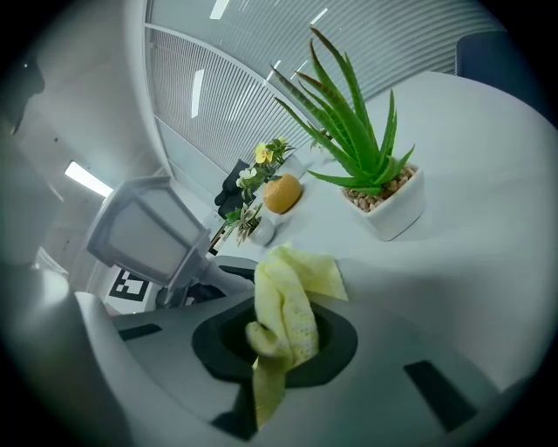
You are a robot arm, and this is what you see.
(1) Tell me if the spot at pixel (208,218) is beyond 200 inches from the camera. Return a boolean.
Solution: false
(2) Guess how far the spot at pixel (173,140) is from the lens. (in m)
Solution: around 1.355 meters
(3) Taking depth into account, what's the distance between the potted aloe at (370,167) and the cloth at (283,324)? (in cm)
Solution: around 10.7 centimeters
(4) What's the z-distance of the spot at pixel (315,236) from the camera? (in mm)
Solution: around 176 millimeters
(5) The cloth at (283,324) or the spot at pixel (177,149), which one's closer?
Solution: the cloth at (283,324)
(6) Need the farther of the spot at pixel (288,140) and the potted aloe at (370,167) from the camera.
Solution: the spot at pixel (288,140)
